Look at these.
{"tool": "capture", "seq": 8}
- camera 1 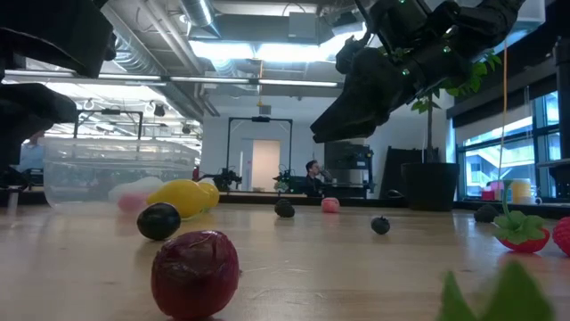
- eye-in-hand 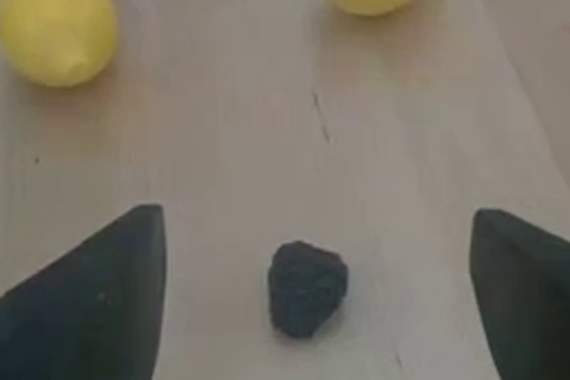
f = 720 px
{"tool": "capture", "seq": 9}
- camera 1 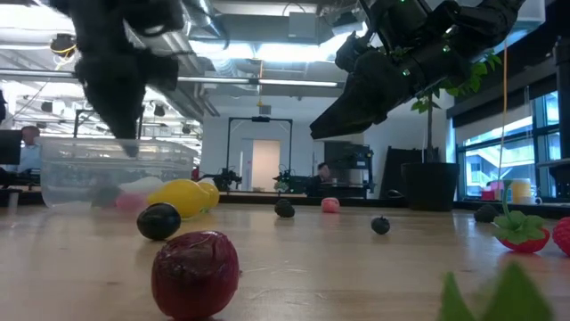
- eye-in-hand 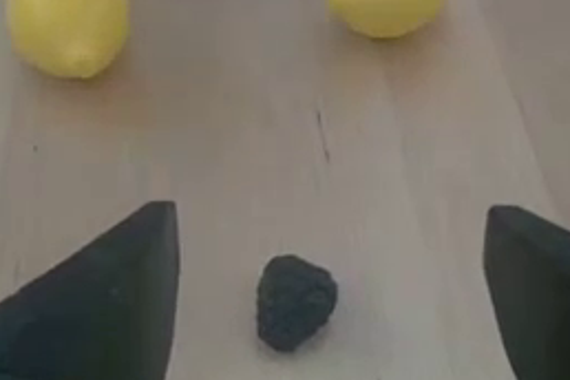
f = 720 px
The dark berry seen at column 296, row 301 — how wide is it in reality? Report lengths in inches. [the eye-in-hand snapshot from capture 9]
0.9 inches
